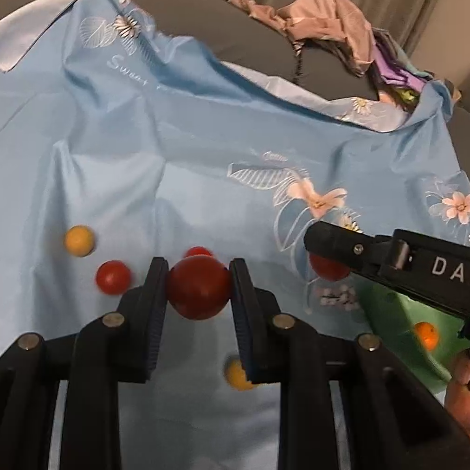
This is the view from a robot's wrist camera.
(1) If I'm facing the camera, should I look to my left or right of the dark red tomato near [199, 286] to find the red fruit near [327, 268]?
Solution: Left
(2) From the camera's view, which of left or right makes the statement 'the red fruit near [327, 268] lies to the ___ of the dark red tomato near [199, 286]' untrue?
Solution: Left
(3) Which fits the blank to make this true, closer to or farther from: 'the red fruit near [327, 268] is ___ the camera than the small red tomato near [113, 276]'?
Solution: Closer to
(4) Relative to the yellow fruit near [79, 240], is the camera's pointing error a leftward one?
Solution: No
